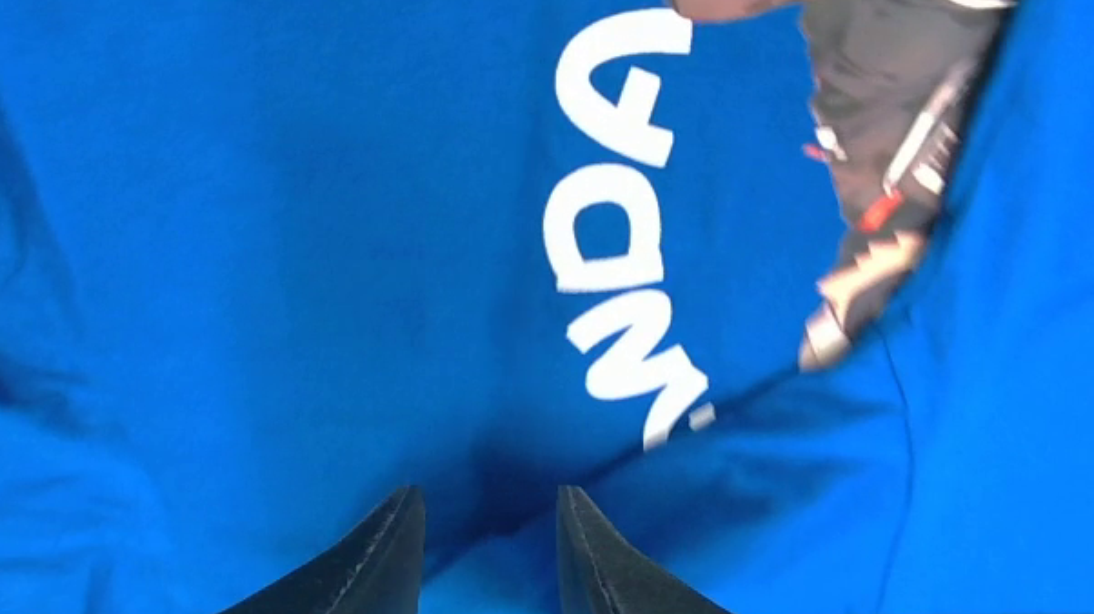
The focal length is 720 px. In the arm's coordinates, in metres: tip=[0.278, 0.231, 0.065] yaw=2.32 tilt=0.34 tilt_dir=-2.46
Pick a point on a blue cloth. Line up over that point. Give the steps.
Blue cloth: at (248, 286)
Spot straight below the gripper: (489, 395)
Offset right in the picture ~ -0.057 m
Offset up in the picture ~ 0.031 m
Picture right, in the arm's axes = (cos(yaw), sin(yaw)) = (cos(2.32), sin(2.32)) = (-0.681, 0.732)
Picture up, in the arm's axes = (-sin(yaw), cos(yaw)) = (-0.732, -0.681)
Move = offset right * picture right + offset up * picture up = -0.057 * (-0.681, 0.732) + 0.031 * (-0.732, -0.681) = (0.016, -0.063) m
Goal = tip + move = (0.278, 0.231) + (0.016, -0.063) = (0.294, 0.168) m
Distance to move = sqrt(0.016**2 + (-0.063)**2) = 0.065 m
Lined up before moving (within 0.02 m)? 0.065 >= 0.02, so no
